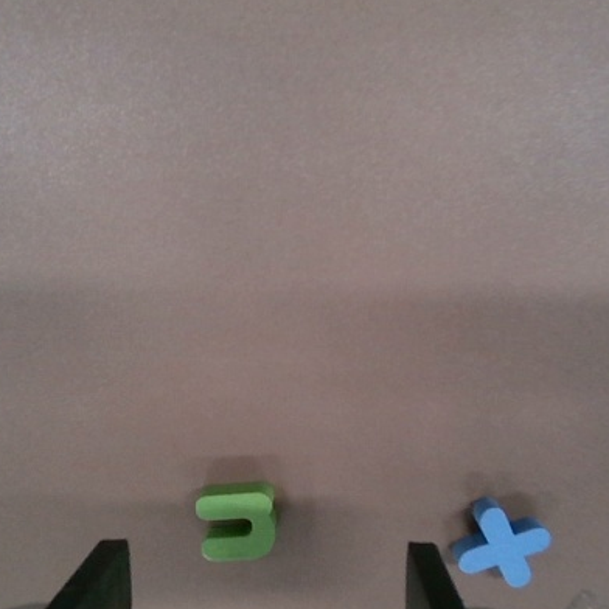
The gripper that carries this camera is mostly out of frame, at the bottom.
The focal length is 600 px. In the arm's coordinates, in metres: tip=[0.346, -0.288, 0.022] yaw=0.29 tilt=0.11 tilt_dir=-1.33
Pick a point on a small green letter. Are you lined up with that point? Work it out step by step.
Small green letter: pixel (240, 508)
Spot straight below the gripper: (272, 542)
Offset right in the picture ~ -0.009 m
Offset up in the picture ~ 0.011 m
Picture right, in the arm's axes = (cos(yaw), sin(yaw)) = (cos(0.29), sin(0.29)) = (0.958, 0.286)
Picture up, in the arm's axes = (-sin(yaw), cos(yaw)) = (-0.286, 0.958)
Move = offset right * picture right + offset up * picture up = -0.009 * (0.958, 0.286) + 0.011 * (-0.286, 0.958) = (-0.012, 0.008) m
Goal = tip + move = (0.346, -0.288) + (-0.012, 0.008) = (0.334, -0.280) m
Distance to move = sqrt((-0.012)**2 + 0.008**2) = 0.014 m
Lined up (within 0.02 m)? 0.014 < 0.02, so yes
